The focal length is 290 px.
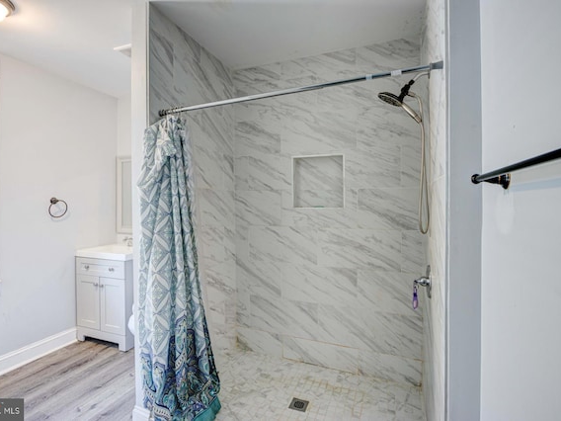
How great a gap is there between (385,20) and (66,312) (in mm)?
3809

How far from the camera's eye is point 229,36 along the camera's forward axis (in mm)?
2168

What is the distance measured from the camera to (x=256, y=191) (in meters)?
2.60

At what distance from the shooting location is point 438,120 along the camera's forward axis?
1.24 metres

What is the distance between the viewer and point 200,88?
2.26 meters

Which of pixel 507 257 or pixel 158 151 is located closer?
pixel 507 257

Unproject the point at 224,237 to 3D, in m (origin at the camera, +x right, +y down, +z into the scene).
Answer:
(-0.49, 0.24, 2.53)

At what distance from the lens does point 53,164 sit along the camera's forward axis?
2776mm

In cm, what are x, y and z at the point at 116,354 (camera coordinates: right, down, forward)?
(-154, 134, 267)

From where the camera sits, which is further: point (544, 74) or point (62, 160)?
point (62, 160)

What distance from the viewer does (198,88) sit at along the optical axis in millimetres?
2227

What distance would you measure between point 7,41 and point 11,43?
5cm

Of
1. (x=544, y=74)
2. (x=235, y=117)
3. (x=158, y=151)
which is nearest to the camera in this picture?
(x=544, y=74)

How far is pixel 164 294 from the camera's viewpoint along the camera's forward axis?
165cm

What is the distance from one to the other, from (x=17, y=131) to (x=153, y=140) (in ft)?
5.83

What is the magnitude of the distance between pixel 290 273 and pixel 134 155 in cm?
151

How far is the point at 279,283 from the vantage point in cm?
254

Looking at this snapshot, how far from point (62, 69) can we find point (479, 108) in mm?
3387

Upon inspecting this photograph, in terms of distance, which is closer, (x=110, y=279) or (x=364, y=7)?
(x=364, y=7)

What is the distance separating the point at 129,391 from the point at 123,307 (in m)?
0.82

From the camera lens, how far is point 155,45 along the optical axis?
1814 millimetres

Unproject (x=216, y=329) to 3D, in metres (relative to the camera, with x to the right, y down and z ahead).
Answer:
(-0.53, 0.99, 2.40)

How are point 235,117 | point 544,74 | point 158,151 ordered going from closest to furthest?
point 544,74 → point 158,151 → point 235,117
